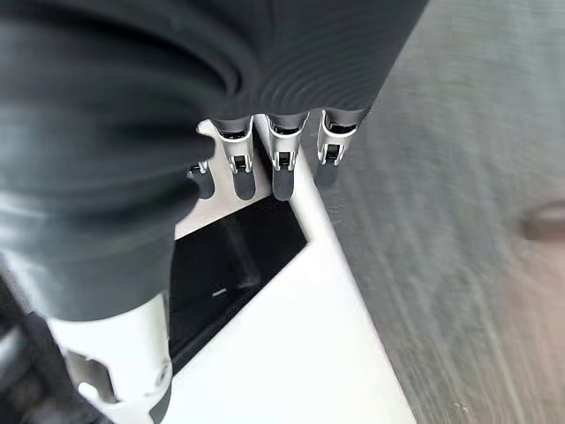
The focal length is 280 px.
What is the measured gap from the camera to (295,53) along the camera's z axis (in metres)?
0.064

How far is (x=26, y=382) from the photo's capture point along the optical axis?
0.200 metres

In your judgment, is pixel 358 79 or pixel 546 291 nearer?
pixel 358 79

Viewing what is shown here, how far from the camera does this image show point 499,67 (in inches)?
17.63

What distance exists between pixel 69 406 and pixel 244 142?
23.9cm

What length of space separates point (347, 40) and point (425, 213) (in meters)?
0.637

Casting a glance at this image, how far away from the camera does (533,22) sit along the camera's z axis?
1.321 ft

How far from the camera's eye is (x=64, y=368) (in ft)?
0.711

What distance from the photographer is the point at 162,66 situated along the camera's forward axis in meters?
0.048

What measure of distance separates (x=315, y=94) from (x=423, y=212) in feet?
2.052

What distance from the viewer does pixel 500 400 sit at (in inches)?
28.49

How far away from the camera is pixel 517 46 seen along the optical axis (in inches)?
16.72

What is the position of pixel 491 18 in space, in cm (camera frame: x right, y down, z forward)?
(35.0, -32.3, 42.8)

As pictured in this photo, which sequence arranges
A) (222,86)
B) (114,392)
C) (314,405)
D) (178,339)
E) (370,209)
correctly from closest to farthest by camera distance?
(222,86)
(114,392)
(178,339)
(314,405)
(370,209)

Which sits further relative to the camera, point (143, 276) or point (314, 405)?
point (314, 405)

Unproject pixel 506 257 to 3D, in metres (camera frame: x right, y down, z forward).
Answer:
(0.486, 0.065, 0.567)

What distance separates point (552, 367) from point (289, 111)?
0.905m

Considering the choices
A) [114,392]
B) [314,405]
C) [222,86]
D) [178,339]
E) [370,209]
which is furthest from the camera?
[370,209]

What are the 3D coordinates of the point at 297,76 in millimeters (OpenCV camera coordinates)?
(7, -38, 71)

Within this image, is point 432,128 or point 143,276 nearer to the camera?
point 143,276

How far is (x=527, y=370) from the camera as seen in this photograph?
0.649m

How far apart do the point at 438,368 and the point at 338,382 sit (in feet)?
1.489
